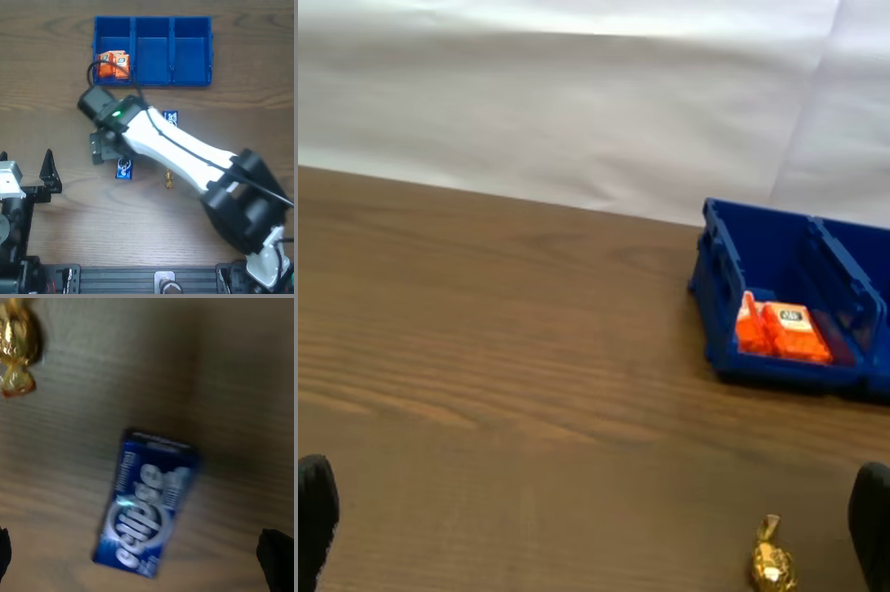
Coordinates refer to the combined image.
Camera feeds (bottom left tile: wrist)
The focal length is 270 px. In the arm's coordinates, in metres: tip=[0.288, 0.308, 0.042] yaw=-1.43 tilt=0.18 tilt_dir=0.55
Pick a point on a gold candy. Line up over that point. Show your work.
Gold candy: pixel (10, 339)
Where the gripper would land: (144, 480)
Error right in the image ~ -0.061 m
Error up in the image ~ 0.067 m
Image right, in the arm's axes = (cos(yaw), sin(yaw)) = (cos(-1.43), sin(-1.43)) = (0.140, -0.990)
Image up, in the arm's axes = (-sin(yaw), cos(yaw)) = (0.990, 0.140)
Move = error right * image right + error up * image up = -0.061 * (0.140, -0.990) + 0.067 * (0.990, 0.140) = (0.058, 0.070) m
Goal = tip + move = (0.288, 0.308) + (0.058, 0.070) = (0.346, 0.378) m
Length of the move = sqrt(0.058**2 + 0.070**2) = 0.091 m
Lined up before the move (within 0.02 m)? 0.091 >= 0.02, so no
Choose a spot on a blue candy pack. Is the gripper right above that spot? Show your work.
Blue candy pack: pixel (146, 501)
Where the gripper would land: (144, 480)
Error right in the image ~ 0.001 m
Error up in the image ~ -0.012 m
Image right, in the arm's axes = (cos(yaw), sin(yaw)) = (cos(-1.43), sin(-1.43)) = (0.140, -0.990)
Image up, in the arm's axes = (-sin(yaw), cos(yaw)) = (0.990, 0.140)
Move = error right * image right + error up * image up = 0.001 * (0.140, -0.990) + (-0.012) * (0.990, 0.140) = (-0.012, -0.003) m
Goal = tip + move = (0.288, 0.308) + (-0.012, -0.003) = (0.276, 0.305) m
Length of the move = sqrt((-0.012)**2 + (-0.003)**2) = 0.012 m
Lined up (within 0.02 m)? 0.012 < 0.02, so yes
